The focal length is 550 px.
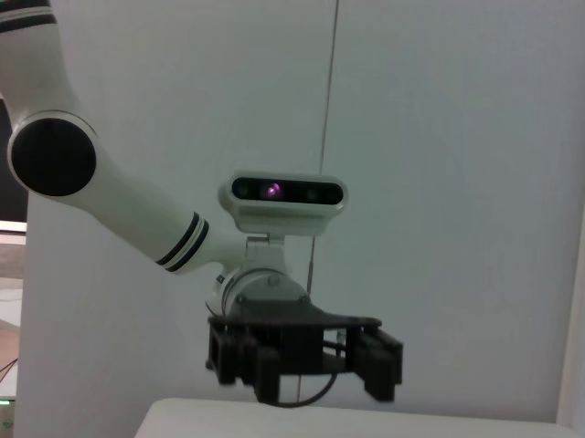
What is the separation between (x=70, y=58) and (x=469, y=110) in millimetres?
529

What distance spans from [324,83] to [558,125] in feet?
1.092

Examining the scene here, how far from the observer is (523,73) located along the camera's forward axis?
0.769m

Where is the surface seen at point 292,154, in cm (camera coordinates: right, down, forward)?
(-0.9, -8.9, 74.5)

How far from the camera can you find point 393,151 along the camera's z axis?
759mm

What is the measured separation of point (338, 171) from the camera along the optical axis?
0.754m

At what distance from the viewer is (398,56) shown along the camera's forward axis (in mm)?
749

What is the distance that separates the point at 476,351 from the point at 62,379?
56.7cm

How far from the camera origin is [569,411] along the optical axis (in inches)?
30.94

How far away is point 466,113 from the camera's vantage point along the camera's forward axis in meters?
0.765

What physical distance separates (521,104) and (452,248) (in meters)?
0.221

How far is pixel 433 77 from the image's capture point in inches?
29.78

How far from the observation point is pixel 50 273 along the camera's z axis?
2.387ft

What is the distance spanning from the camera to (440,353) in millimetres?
785

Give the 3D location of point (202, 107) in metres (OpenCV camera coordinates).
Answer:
(-0.126, -0.149, 0.729)

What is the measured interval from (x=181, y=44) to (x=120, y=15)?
8.3cm

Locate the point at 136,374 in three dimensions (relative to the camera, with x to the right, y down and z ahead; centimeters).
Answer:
(-21.7, 20.7, 74.8)

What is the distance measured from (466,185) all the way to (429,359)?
0.824 feet
